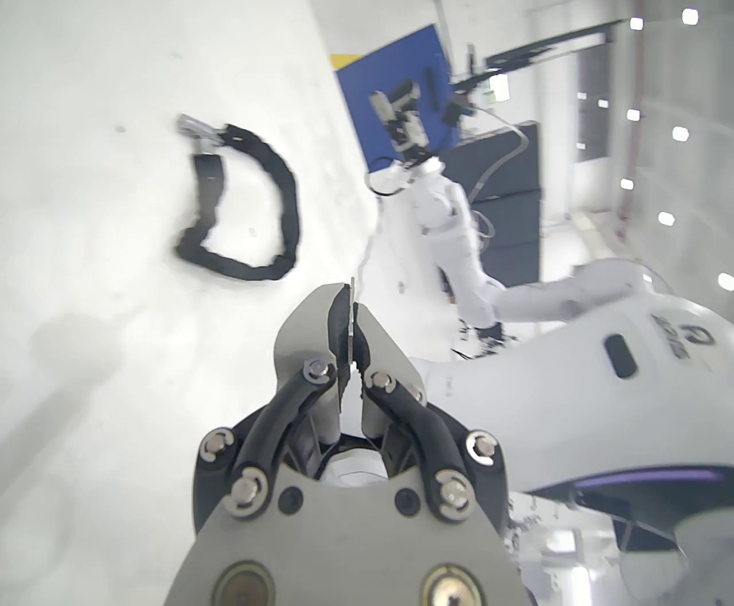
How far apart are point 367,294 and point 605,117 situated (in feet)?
19.75

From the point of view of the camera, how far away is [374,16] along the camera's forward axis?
2.81 m

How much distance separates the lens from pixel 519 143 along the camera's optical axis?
3.08 metres

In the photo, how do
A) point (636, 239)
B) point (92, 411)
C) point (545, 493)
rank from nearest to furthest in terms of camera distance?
1. point (92, 411)
2. point (545, 493)
3. point (636, 239)

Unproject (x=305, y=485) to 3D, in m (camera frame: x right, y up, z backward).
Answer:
(-0.010, -0.040, -0.061)

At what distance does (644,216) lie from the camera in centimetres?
463.3

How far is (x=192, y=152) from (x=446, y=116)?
409 mm

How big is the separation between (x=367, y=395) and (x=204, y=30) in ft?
1.58

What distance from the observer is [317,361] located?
91 millimetres

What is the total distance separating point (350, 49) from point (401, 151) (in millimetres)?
2602

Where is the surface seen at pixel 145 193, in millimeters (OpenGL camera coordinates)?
(-193, 108, -250)

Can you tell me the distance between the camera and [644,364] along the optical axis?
0.28 meters

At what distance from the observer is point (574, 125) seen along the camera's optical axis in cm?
475.8

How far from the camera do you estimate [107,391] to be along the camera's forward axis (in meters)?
0.21

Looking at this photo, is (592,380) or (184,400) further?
(592,380)

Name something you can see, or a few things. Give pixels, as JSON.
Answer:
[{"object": "thin metal key", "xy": [351, 312]}, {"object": "chain lock", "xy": [259, 201]}]

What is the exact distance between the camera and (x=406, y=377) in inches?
3.70

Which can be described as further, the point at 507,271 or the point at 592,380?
the point at 507,271
